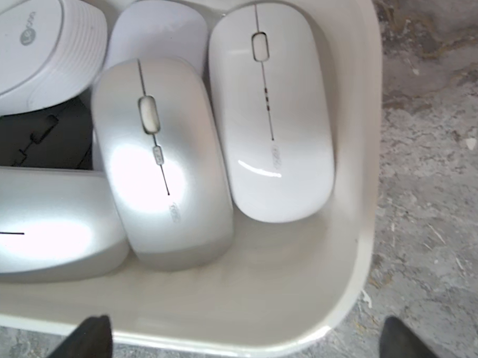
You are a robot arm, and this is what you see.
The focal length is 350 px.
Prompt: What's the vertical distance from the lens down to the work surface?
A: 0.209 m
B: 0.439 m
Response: A

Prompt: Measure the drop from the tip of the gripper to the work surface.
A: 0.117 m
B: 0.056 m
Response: A

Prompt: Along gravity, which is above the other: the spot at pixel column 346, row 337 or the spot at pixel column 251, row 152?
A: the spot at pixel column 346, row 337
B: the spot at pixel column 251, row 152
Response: B

